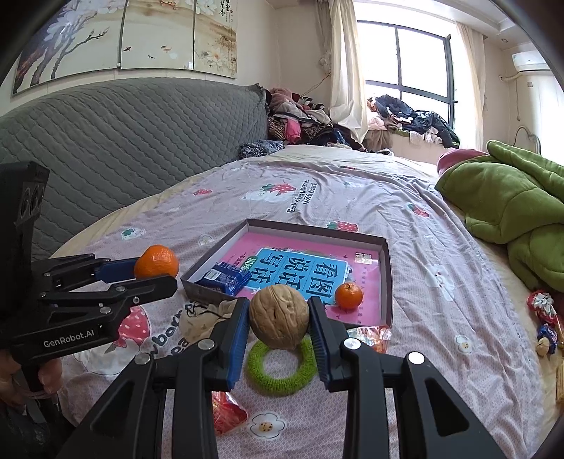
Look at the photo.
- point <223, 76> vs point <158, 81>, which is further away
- Point <223, 76>.
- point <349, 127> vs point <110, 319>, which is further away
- Point <349, 127>.
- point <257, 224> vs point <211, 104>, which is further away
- Point <211, 104>.
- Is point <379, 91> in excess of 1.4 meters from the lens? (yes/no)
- Yes.
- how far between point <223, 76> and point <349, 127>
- 1.405 meters.
